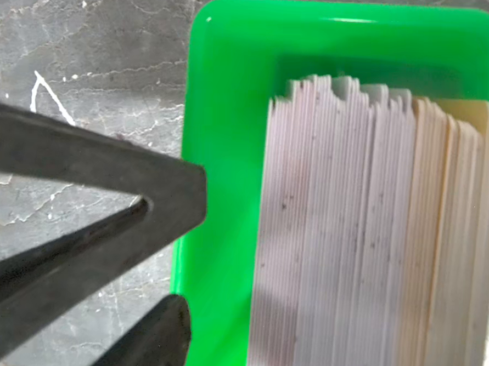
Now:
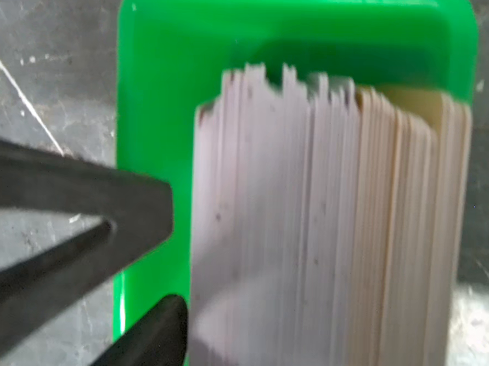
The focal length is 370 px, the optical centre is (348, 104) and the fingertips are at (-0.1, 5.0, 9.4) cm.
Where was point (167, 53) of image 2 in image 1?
[229, 64]
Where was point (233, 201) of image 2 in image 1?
[299, 191]
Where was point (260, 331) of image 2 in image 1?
[320, 304]
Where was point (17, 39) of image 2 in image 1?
[61, 58]
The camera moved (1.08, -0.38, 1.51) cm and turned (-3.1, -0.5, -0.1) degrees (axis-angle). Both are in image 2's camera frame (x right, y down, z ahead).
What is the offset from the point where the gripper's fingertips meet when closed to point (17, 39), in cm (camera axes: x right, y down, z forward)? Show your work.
Match in image 1: (61, 58)
Lens distortion: small
Without the rotation = (61, 58) rotated by (3.1, 0.5, 0.1) degrees = (64, 37)
Shift in x = 64 - 17 = 47 px
Pixels from centre = 64 - 348 = -284 px
Depth = (focal length × move right - pixels from centre × move ahead) / shift = (370 × 1.08 - (-284) × 1.51) / 47 = (399.6 - (-428.84)) / 47 = 828.44 / 47 = 17.6 cm
Right of the camera ≈ -15.7 cm
Down from the camera ≈ -2.9 cm
Offset = (right, down, depth) - fingertips = (-15.7, -2.9, 17.6) - (-0.1, 5.0, 9.4) = (-15.6, -7.9, 8.2) cm
If I closed now, would that point be between the fingertips? no
